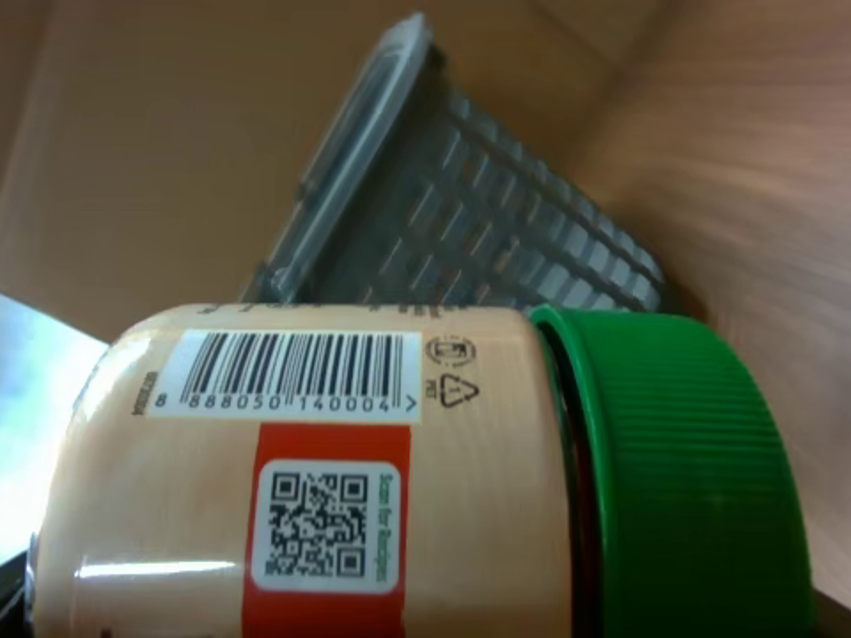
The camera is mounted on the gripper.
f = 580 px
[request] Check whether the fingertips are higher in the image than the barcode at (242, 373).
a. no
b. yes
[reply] a. no
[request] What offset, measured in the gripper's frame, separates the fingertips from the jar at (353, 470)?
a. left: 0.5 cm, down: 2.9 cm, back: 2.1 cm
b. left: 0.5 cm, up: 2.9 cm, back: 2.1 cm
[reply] b. left: 0.5 cm, up: 2.9 cm, back: 2.1 cm
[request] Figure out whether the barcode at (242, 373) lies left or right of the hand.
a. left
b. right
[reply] a. left
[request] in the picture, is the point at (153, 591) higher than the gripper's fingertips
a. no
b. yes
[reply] a. no
